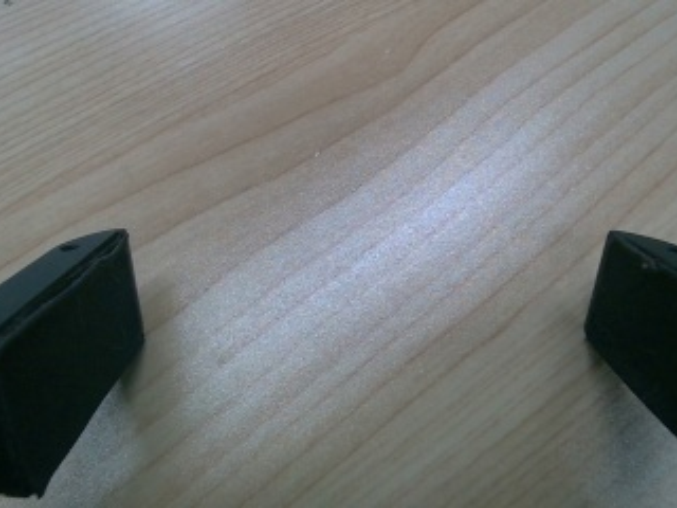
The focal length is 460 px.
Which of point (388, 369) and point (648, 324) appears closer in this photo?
point (648, 324)

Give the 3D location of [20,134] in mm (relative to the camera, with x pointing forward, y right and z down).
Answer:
(115, -81, -30)

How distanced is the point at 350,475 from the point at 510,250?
0.060 meters

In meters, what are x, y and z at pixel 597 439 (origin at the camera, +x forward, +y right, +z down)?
(0.090, 0.051, 0.036)

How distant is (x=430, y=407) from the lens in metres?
0.092

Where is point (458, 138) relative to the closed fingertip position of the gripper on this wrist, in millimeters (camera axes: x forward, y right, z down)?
(5, 21, -31)

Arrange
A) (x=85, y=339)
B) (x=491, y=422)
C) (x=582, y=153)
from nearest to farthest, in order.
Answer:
(x=85, y=339), (x=491, y=422), (x=582, y=153)

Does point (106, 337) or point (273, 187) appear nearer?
point (106, 337)

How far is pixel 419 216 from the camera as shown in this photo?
0.108 metres

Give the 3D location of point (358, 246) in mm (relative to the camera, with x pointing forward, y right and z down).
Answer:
(105, 5, -2)

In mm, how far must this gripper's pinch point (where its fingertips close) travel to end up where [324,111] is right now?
42

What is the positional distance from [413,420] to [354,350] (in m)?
0.018

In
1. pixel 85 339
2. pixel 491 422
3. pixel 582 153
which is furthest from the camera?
pixel 582 153

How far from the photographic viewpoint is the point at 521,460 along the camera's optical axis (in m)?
0.088

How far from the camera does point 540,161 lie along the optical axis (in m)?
0.115

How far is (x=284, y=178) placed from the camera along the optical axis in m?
0.111

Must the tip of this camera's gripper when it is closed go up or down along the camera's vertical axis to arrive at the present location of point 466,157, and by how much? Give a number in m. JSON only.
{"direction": "up", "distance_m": 0.026}

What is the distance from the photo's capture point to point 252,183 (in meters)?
0.111

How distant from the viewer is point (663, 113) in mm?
121

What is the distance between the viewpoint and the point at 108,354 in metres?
0.076

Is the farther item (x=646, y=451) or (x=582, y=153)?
(x=582, y=153)

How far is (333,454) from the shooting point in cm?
8.8

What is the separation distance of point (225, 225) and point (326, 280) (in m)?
0.027

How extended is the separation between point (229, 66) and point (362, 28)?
39 millimetres

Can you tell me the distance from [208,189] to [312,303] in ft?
0.125

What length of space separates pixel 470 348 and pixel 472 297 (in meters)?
0.011

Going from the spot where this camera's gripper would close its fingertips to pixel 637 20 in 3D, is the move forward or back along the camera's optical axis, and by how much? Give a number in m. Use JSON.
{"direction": "forward", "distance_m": 0.023}
